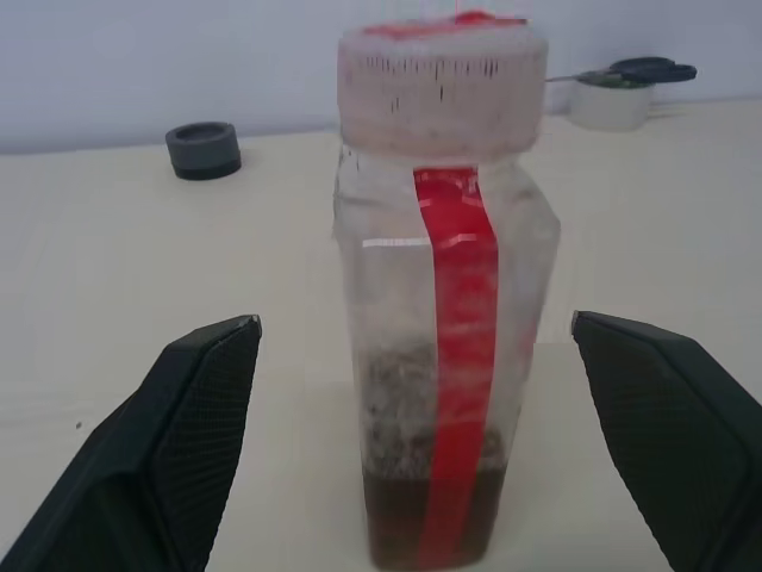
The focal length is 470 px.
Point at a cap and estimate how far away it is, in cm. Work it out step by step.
Pixel: (205, 151)
Edges: (170, 157), (237, 144)
Apparent span = sqrt((237 - 170)^2 + (157 - 144)^2) = 68 px
Physical span: about 6.0 cm
Depth = focal length * physical span / apparent span = 470 * 6.0 / 68 = 41.5 cm
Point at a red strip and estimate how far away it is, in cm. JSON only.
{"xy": [464, 244], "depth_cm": 9.0}
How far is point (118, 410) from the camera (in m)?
0.07
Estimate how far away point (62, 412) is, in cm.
21.0
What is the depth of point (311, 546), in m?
0.16
